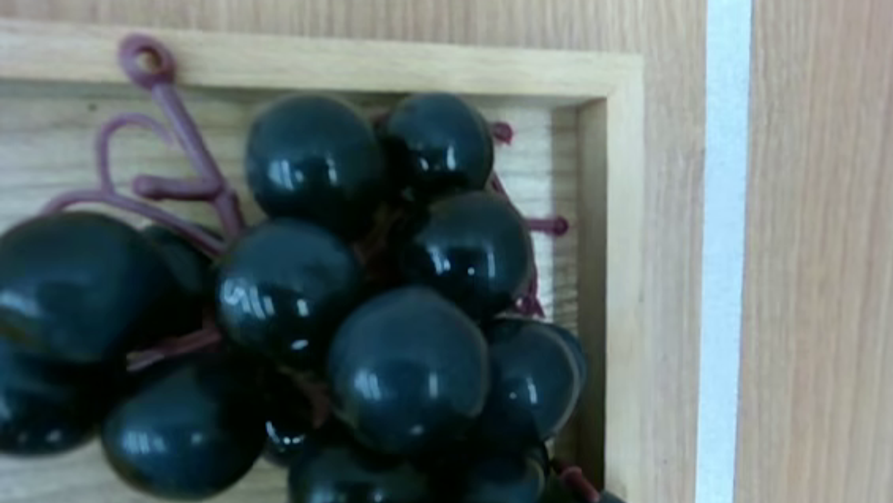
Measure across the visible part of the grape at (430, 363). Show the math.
Actual span ≈ 2.0 cm
Edges: (334, 395), (486, 345)
Span in pixels = √((486 − 334)² + (395 − 345)²) = 160 px
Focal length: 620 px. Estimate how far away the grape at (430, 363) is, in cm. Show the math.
Distance from the camera = focal length × actual span ÷ span in pixels = 620 × 2.0 ÷ 160 = 7.8 cm
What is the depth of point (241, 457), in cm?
8.3
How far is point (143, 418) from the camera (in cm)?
7.6
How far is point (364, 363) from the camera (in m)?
0.072
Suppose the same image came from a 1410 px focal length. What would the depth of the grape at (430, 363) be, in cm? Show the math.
Distance from the camera = focal length × actual span ÷ span in pixels = 1410 × 2.0 ÷ 160 = 17.6 cm
